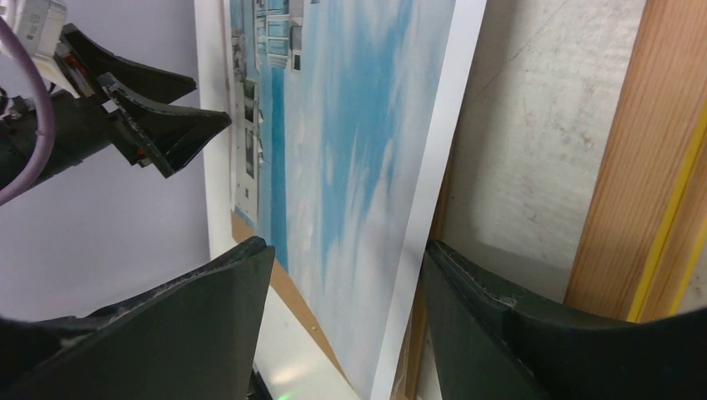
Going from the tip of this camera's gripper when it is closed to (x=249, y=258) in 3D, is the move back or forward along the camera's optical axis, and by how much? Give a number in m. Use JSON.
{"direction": "back", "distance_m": 0.031}

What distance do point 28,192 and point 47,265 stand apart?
0.113 meters

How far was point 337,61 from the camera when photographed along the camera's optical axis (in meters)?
0.197

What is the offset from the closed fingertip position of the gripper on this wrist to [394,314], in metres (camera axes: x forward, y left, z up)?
(0.027, -0.024, -0.038)

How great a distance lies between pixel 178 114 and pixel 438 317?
0.958 ft

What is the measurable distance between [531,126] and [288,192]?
19.2 cm

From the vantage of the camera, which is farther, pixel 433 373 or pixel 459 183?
pixel 433 373

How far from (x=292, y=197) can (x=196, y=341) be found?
196 mm

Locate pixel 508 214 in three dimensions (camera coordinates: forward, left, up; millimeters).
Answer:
(129, -57, -5)

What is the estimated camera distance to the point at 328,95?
0.686 ft

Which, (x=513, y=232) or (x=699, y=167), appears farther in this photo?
(x=513, y=232)

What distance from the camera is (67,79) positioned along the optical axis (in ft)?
0.883

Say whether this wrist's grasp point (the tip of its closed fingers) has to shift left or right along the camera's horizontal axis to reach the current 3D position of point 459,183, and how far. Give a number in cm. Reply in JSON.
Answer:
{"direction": "right", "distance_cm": 4.7}

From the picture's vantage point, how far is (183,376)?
2.87 inches

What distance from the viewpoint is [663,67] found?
0.084 metres

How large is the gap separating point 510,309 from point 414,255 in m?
0.084

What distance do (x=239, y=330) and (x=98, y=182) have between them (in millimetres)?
507

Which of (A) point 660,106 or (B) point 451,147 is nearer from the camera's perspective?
(A) point 660,106

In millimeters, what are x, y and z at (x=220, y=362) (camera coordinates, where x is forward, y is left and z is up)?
(94, 34, -43)

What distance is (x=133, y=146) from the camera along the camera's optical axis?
0.317m

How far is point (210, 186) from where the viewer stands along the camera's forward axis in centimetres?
52.4

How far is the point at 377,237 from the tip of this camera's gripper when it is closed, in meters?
0.038

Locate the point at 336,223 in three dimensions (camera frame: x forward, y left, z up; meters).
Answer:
(0.221, 0.009, -0.015)

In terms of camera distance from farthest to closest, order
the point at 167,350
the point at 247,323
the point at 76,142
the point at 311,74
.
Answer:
the point at 76,142
the point at 311,74
the point at 247,323
the point at 167,350

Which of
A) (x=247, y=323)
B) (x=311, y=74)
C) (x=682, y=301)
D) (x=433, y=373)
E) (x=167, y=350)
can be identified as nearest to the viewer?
(x=167, y=350)

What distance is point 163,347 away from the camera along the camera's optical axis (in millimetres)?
65

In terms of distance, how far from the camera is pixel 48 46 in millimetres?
247
